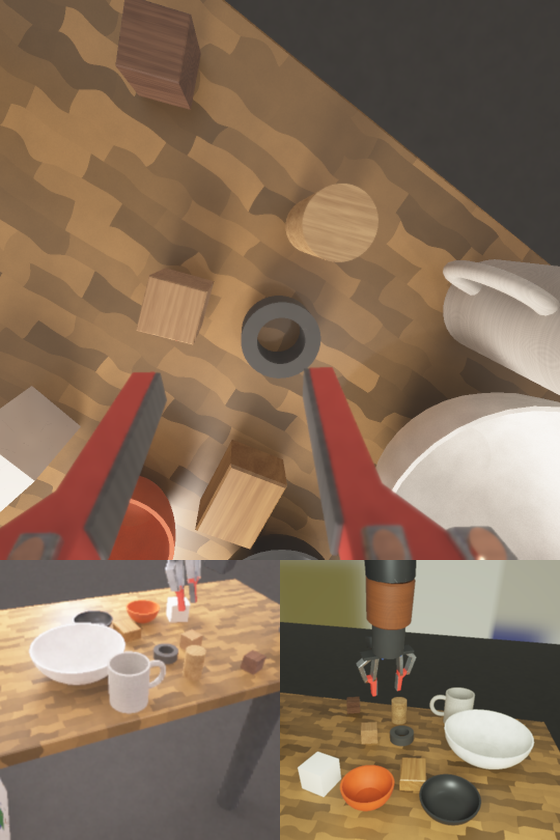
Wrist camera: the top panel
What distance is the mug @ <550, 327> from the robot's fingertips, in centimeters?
15.6
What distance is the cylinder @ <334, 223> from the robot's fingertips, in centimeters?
8.7
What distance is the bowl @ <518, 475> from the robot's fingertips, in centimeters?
28.2
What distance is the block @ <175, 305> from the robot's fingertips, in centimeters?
8.6
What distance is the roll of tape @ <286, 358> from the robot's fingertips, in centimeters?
11.1
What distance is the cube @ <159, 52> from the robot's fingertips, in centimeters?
16.0
